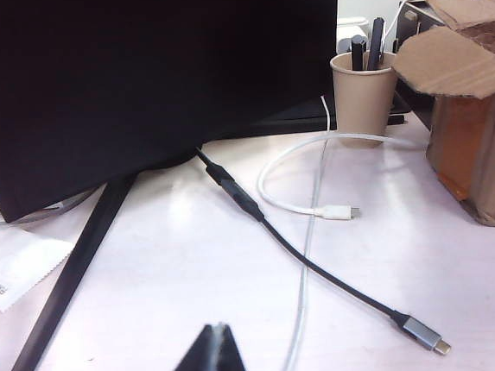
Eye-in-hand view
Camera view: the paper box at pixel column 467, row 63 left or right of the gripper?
Right
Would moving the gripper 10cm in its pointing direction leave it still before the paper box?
Yes
